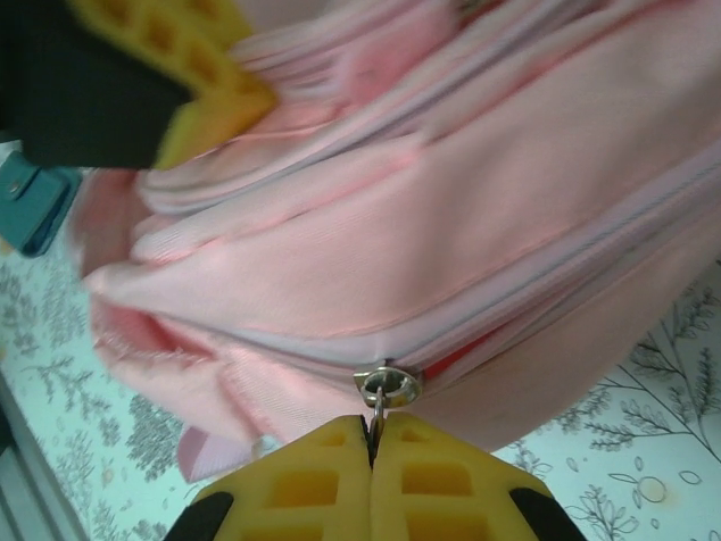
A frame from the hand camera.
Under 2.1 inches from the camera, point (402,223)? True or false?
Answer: False.
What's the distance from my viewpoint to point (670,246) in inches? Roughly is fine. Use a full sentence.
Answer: From where the picture was taken, point (670,246) is about 3 inches away.
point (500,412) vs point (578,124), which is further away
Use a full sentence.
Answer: Comparing point (578,124) and point (500,412), the more distant object is point (500,412).
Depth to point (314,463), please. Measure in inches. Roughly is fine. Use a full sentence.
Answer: The image puts point (314,463) at a depth of 3 inches.
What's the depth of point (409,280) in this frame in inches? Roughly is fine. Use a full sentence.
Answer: Seen from the camera, point (409,280) lies at a depth of 3 inches.
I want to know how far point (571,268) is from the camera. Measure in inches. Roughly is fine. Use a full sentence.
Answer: From the look of it, point (571,268) is 3 inches from the camera.
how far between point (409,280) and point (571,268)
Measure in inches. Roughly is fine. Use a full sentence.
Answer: The real-world distance between point (409,280) and point (571,268) is approximately 1 inch.
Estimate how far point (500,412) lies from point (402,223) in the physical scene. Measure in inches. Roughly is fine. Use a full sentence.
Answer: Taking depth into account, point (402,223) and point (500,412) are 2 inches apart.
